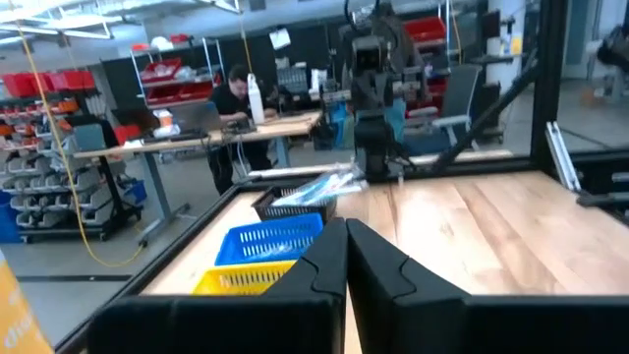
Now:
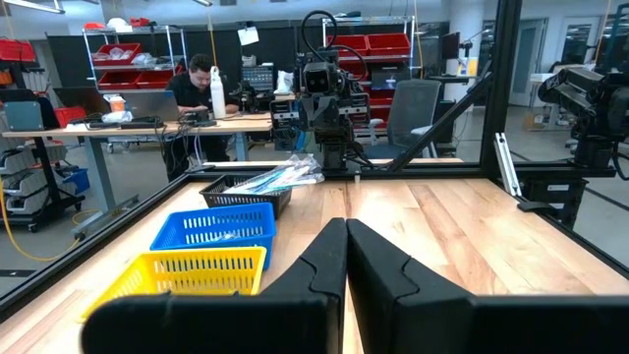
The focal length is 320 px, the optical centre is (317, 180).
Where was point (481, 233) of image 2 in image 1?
[536, 234]
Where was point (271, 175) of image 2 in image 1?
[316, 184]
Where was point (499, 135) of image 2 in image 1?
[551, 124]
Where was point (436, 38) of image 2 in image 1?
[474, 16]
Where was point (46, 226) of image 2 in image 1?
[114, 235]
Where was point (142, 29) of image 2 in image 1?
[182, 45]
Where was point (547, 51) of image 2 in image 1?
[606, 15]
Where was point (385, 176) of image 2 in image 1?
[430, 176]
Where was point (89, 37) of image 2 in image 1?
[137, 58]
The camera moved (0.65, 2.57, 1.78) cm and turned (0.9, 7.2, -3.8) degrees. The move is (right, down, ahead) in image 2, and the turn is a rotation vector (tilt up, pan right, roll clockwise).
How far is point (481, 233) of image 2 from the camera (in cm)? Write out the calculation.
In image 1: (536, 234)
Lens distortion: small
Without the rotation = (536, 234) rotated by (-0.9, -7.2, 3.8) degrees = (478, 247)
Shift in y = 247 − 233 = 14 px
Pixels from centre = 247 − 180 = 67 px
Depth = (focal length × move down − pixels from centre × move ahead) ÷ shift = (320 × 2.57 − 67 × 1.78) ÷ 14 = (822.4 − 119.26) ÷ 14 = 703.14 ÷ 14 = 50.2 cm
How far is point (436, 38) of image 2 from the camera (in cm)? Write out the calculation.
In image 1: (474, 16)
Lens distortion: small
Without the rotation = (474, 16) rotated by (-0.9, -7.2, 3.8) degrees = (435, 39)
Shift in x = 435 − 436 = -1 px, too small to triangulate
Depth ≈ 382.8 cm
